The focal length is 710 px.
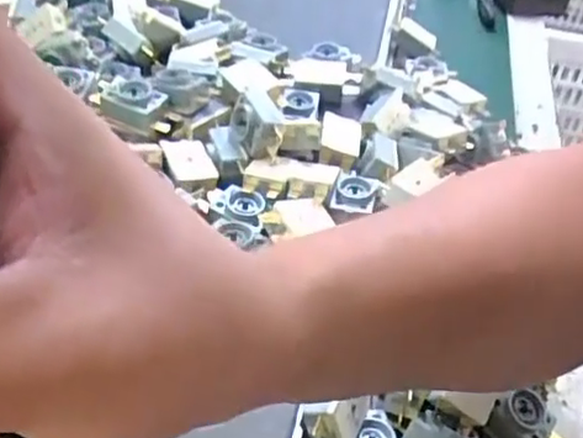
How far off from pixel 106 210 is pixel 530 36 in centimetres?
107.4

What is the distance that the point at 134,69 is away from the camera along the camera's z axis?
1.702ft

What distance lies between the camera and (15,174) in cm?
11.2

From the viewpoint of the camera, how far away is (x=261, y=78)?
0.476 meters

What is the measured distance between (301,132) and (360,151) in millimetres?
55

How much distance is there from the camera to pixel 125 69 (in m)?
0.517

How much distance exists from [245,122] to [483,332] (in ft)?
0.824

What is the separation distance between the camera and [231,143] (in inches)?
17.76

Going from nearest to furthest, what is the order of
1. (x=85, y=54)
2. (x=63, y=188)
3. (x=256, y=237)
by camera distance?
(x=63, y=188) → (x=256, y=237) → (x=85, y=54)

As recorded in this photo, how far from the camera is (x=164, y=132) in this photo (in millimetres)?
457

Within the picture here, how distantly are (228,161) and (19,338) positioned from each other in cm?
34.5

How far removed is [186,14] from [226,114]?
176 mm

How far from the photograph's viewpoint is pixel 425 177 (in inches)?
17.96

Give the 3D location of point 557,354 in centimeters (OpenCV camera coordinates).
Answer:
(10.3, 5.3, 27.3)

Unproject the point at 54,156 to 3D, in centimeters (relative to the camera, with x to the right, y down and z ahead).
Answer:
(-3.9, -1.0, 11.8)

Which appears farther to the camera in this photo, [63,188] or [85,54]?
[85,54]

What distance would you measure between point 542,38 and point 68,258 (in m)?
1.099

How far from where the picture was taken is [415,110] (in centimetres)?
56.2

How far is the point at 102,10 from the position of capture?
0.585m

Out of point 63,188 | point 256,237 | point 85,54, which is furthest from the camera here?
point 85,54

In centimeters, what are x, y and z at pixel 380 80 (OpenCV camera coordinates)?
(6.6, -10.2, 53.3)
